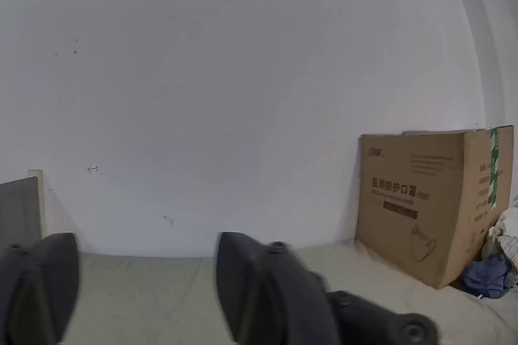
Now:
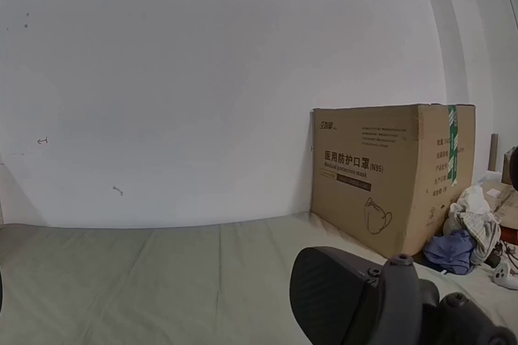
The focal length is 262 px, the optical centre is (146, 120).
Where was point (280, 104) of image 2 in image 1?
[329, 131]
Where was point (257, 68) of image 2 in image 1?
[307, 95]
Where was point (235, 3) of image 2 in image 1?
[284, 29]
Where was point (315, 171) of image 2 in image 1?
[361, 198]
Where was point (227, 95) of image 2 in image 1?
[279, 123]
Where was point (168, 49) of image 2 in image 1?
[220, 78]
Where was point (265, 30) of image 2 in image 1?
[314, 56]
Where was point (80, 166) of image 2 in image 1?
[131, 194]
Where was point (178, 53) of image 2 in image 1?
[230, 81]
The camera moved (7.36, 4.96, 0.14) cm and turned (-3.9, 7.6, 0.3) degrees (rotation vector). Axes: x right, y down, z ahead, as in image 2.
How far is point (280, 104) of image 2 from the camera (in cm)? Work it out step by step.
In image 1: (329, 131)
Lens distortion: too large to triangulate
Estimated depth ≈ 110.5 cm
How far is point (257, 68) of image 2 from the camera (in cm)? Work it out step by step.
In image 1: (307, 95)
Lens distortion: too large to triangulate
Estimated depth ≈ 110.6 cm
